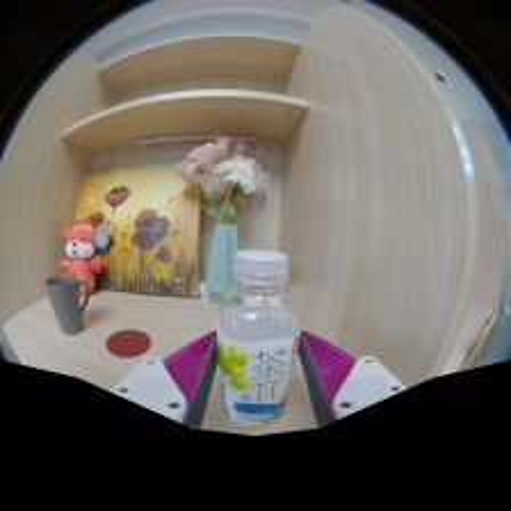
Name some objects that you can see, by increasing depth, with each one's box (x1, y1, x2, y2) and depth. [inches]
- dark red round coaster: [107, 331, 151, 358]; 10.3 in
- pink and white flower bouquet: [176, 137, 269, 224]; 16.2 in
- light blue vase: [205, 224, 237, 303]; 18.6 in
- yellow poppy painting: [75, 164, 201, 297]; 20.2 in

